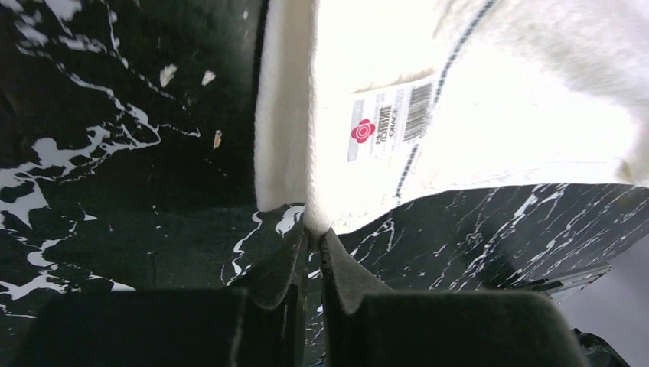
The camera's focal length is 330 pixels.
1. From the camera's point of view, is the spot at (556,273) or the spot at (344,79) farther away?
spot at (556,273)
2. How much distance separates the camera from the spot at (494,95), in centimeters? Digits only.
15.9
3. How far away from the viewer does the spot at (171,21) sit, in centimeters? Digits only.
8.9
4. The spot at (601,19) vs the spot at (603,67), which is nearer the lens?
spot at (601,19)
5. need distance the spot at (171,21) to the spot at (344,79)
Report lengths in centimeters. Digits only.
5.7
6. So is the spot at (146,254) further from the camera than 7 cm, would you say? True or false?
True.
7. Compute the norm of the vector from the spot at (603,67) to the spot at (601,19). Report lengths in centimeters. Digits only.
3.4
